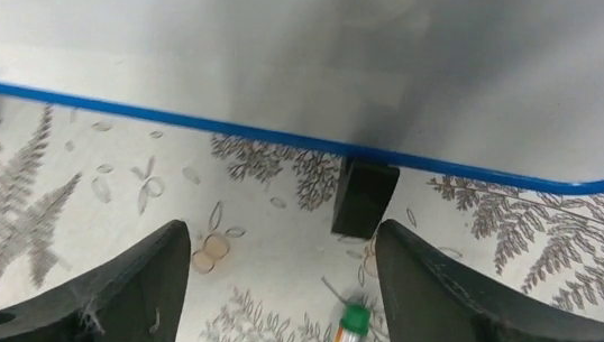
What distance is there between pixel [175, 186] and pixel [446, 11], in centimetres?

about 11.5 cm

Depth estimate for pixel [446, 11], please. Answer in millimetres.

about 99 mm

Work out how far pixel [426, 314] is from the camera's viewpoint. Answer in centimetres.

about 8.7 cm

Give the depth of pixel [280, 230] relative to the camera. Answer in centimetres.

about 17.6 cm

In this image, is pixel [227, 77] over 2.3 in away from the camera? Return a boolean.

true

